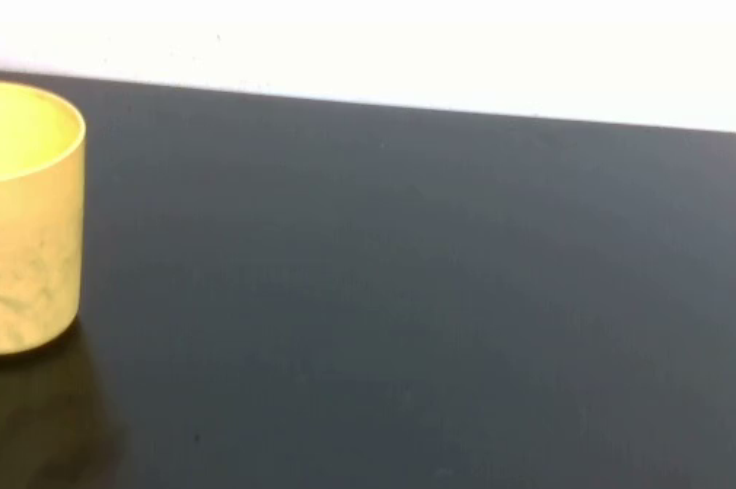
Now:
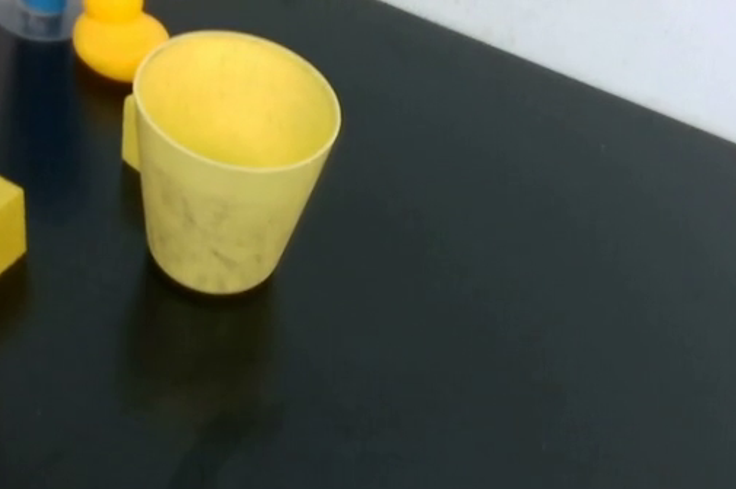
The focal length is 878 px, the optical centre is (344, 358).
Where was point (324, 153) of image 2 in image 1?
[75, 153]
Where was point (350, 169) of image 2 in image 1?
[138, 214]
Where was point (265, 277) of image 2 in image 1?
[69, 322]
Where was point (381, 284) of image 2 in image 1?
[197, 301]
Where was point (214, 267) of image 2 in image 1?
[0, 315]
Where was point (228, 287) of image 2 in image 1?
[26, 338]
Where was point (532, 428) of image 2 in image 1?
[394, 384]
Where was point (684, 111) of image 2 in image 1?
[450, 102]
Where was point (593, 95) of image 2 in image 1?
[362, 108]
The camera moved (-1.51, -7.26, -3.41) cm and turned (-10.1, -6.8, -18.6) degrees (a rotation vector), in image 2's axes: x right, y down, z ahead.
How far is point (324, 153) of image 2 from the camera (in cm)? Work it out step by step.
In image 1: (75, 153)
Lens distortion: small
With the camera's turn undone = (75, 153) rotated by (10.1, 6.8, 18.6) degrees = (277, -73)
Parallax in y = -73 - 153 = -226 px
Pixels from centre = -73 - 358 = -431 px
Depth = (focal length * move down - pixels from centre * move ahead) / parallax = (878 * (-7.26) - (-431) * (-3.41)) / (-226) = (-6374.28 - 1469.71) / (-226) = -7843.99 / (-226) = 34.7 cm
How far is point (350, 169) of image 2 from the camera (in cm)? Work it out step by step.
In image 1: (138, 214)
Lens distortion: small
With the camera's turn undone = (138, 214) rotated by (10.1, 6.8, 18.6) degrees = (320, 11)
Parallax in y = 11 - 169 = -158 px
Pixels from centre = 11 - 358 = -347 px
Depth = (focal length * move down - pixels from centre * move ahead) / parallax = (878 * (-7.26) - (-347) * (-3.41)) / (-158) = (-6374.28 - 1183.27) / (-158) = -7557.55 / (-158) = 47.8 cm
